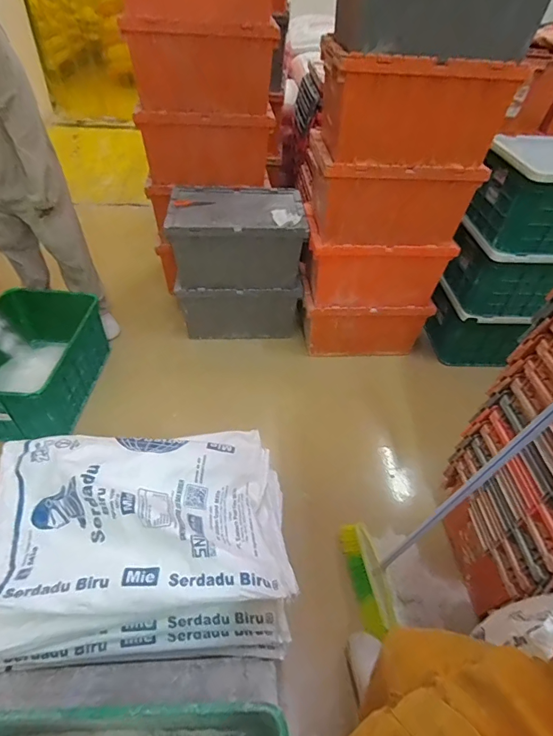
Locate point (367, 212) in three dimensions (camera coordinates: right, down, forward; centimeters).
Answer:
(35.8, -61.1, 162.6)

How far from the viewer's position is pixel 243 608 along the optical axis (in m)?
1.058

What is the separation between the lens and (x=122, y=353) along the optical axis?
6.794 feet

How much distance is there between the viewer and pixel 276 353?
2.054m

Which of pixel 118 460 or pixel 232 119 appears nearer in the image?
pixel 118 460

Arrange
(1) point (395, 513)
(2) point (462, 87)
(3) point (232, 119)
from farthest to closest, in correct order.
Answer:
(3) point (232, 119) → (1) point (395, 513) → (2) point (462, 87)

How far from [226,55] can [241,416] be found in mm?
1539

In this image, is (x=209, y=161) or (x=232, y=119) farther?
(x=209, y=161)

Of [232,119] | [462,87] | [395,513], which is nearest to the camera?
[462,87]

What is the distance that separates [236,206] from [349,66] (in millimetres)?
812

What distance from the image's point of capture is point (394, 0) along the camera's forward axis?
114.4 cm

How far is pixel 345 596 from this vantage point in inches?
55.52

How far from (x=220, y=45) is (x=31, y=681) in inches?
87.27

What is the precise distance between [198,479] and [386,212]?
123.5cm

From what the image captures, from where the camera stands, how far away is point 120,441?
117.7cm

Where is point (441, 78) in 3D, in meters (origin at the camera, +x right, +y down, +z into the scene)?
(0.519, -0.913, 1.306)

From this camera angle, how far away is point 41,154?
1.624 meters

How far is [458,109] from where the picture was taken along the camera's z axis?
1421 millimetres

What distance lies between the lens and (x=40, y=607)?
943 mm

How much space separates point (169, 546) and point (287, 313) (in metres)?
1.431

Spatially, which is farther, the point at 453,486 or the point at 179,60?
the point at 179,60

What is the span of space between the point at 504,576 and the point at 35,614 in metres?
1.200

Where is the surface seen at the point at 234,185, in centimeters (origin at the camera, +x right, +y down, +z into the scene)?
(-21.3, -92.4, 208.8)
